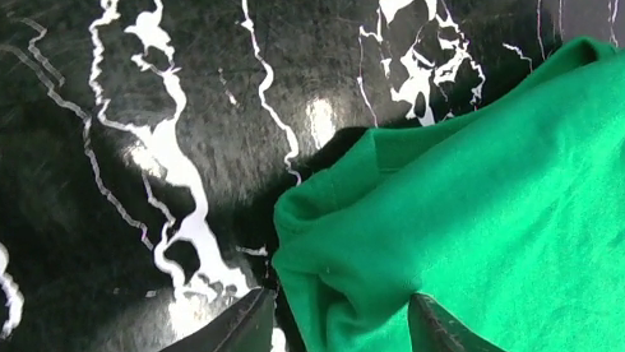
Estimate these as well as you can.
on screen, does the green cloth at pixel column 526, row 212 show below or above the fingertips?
Above.
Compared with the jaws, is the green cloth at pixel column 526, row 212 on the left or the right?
Right.
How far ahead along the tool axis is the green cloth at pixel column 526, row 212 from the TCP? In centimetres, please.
4.6 cm.
